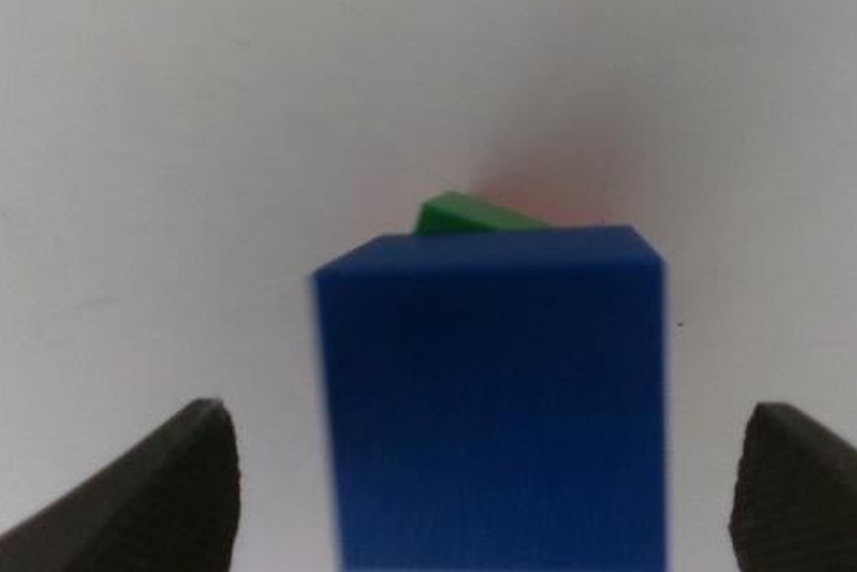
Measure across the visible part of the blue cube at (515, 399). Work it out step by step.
True size ≈ 6.1 cm
Opposite edges: (327, 399), (664, 399)
Size in the image = 664 - 327 = 337 px
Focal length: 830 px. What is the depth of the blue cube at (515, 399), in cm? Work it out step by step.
Distance from the camera = focal length × true size / size in the image = 830 × 6.1 / 337 = 15.0 cm
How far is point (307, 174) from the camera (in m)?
0.26
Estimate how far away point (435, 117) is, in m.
0.26
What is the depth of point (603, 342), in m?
0.14
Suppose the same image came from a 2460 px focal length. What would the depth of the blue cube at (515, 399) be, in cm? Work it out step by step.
Distance from the camera = focal length × true size / size in the image = 2460 × 6.1 / 337 = 44.5 cm
